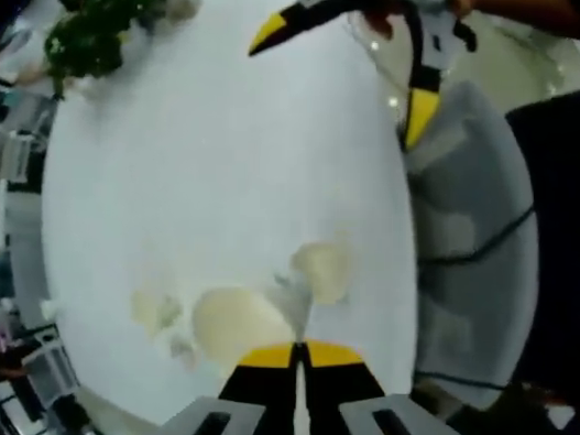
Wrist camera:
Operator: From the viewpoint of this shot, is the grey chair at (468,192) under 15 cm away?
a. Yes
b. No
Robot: b. No
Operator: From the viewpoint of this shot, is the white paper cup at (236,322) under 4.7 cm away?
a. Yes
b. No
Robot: b. No
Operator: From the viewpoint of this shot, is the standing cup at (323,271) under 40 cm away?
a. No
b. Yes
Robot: b. Yes
